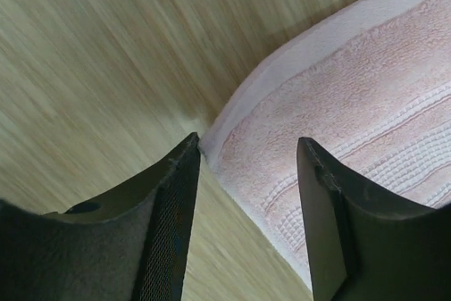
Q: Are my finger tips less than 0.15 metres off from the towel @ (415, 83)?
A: yes
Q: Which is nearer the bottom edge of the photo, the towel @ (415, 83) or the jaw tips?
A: the jaw tips
